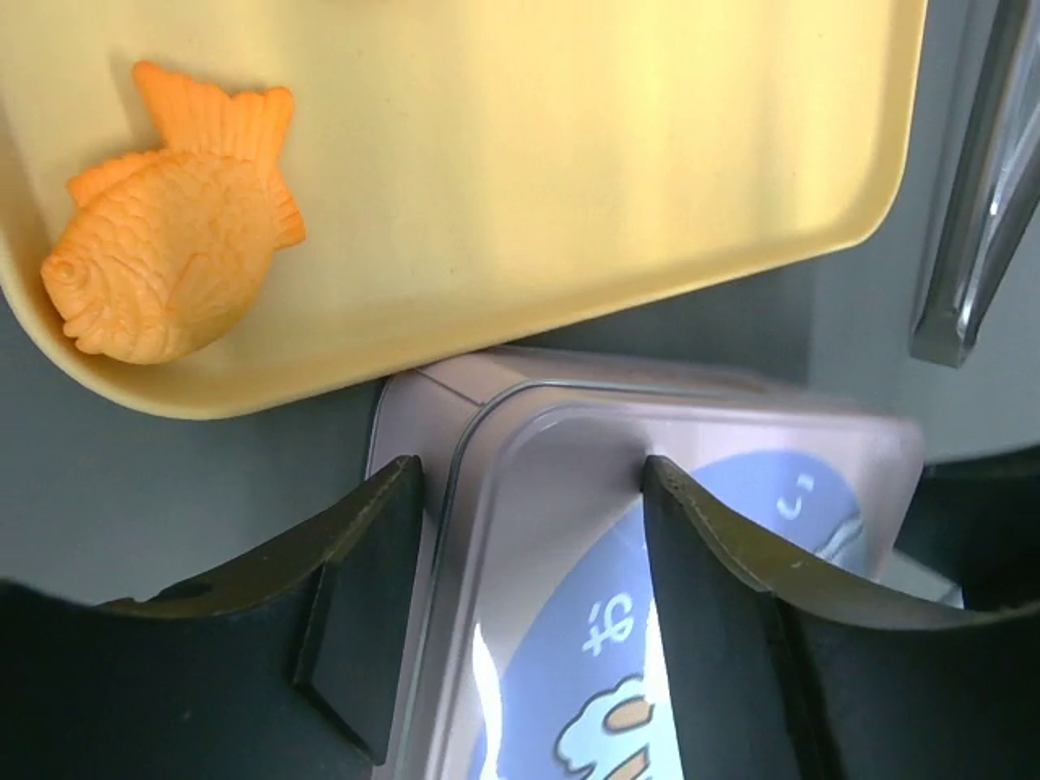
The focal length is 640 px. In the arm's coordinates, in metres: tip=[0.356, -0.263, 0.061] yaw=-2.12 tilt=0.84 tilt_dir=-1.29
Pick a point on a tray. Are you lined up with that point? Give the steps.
Tray: at (514, 169)
Spot straight below the gripper: (532, 472)
Error right in the image: about 0.024 m (measured in the arm's xy plane; from this camera angle, the point appears left of the landing spot)
Error up in the image: about 0.070 m
Image right, in the arm's axes = (cos(yaw), sin(yaw)) = (cos(-2.12), sin(-2.12)) = (-0.522, -0.853)
Image up, in the arm's axes = (-sin(yaw), cos(yaw)) = (0.853, -0.522)
Move = error right * image right + error up * image up = 0.024 * (-0.522, -0.853) + 0.070 * (0.853, -0.522) = (0.047, -0.057) m
Goal = tip + move = (0.356, -0.263) + (0.047, -0.057) = (0.403, -0.320) m
Length of the move = sqrt(0.047^2 + (-0.057)^2) = 0.074 m
Lined up (within 0.02 m)? 0.074 >= 0.02, so no
